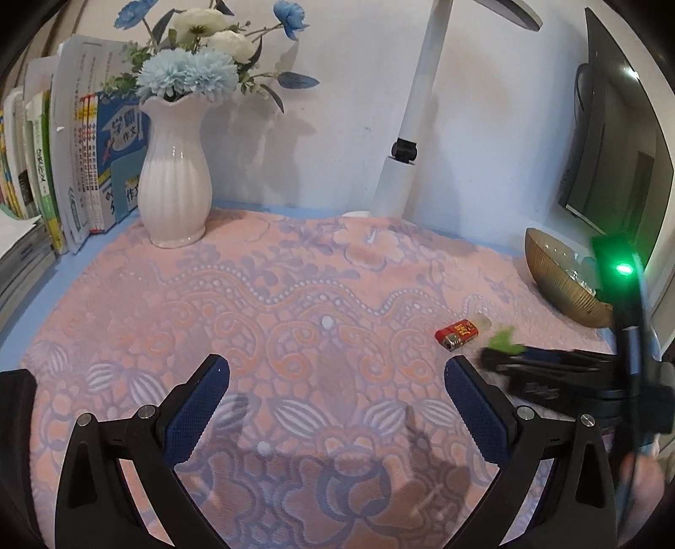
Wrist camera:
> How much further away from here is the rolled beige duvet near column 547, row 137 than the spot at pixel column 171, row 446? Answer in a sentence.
I don't see the rolled beige duvet anywhere in the frame.
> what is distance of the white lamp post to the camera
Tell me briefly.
Estimated at 30.3 cm.
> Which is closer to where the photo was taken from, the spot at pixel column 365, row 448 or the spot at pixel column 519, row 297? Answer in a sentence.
The closer one is the spot at pixel column 365, row 448.
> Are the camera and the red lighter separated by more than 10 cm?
yes
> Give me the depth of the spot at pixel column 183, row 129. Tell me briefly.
19.4 cm, roughly.
